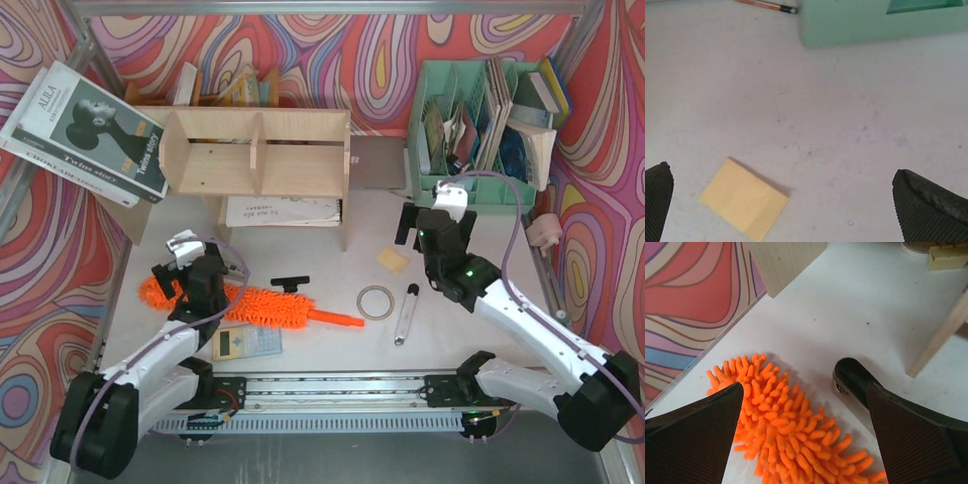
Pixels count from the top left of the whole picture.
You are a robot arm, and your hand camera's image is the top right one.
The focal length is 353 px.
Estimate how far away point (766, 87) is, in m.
0.384
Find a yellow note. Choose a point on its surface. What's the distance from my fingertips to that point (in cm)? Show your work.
Where the fingertips would meet: at (782, 174), depth ~ 14.9 cm
Yellow note: at (744, 198), depth ~ 34.7 cm
Ahead = object depth - fingertip depth = 34.7 - 14.9 = 19.8 cm
Right of the fingertips ~ -4.0 cm
Down from the fingertips ~ 4.7 cm
Total distance = sqrt(ahead**2 + right**2 + down**2) = sqrt(19.8**2 + (-4.0)**2 + 4.7**2) = 20.7 cm
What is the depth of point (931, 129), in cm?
36.3
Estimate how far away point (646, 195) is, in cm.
12.4
